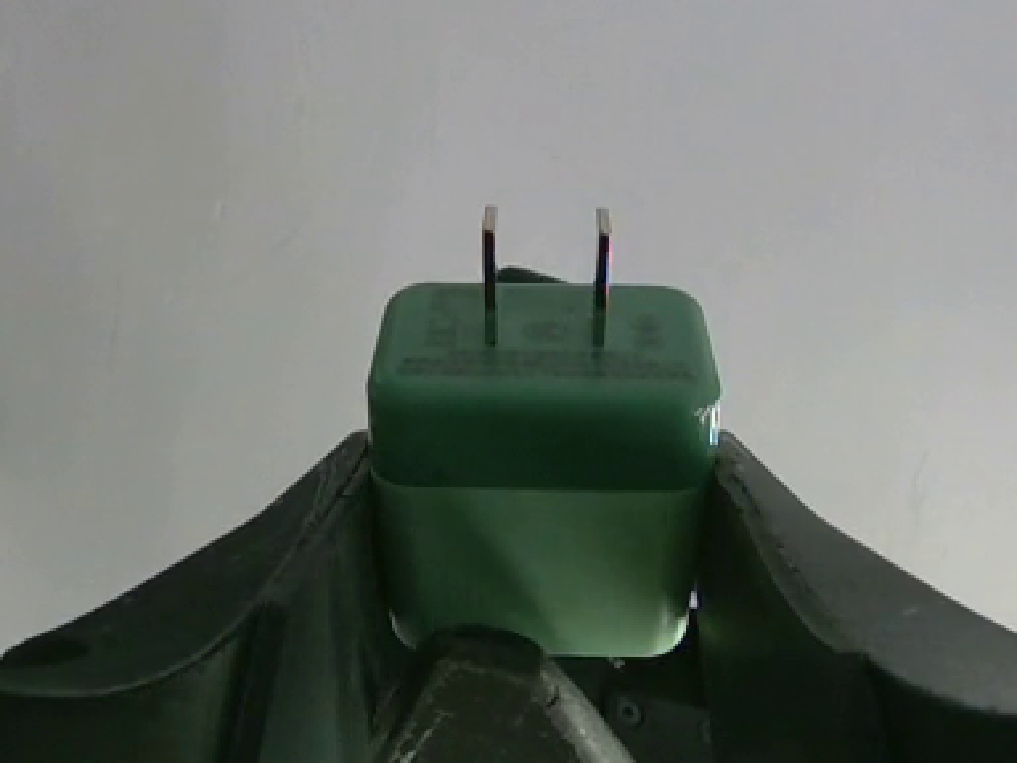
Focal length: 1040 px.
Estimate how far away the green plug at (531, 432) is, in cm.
11.8
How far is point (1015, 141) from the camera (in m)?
0.785
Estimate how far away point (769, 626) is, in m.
0.088
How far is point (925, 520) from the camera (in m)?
0.828
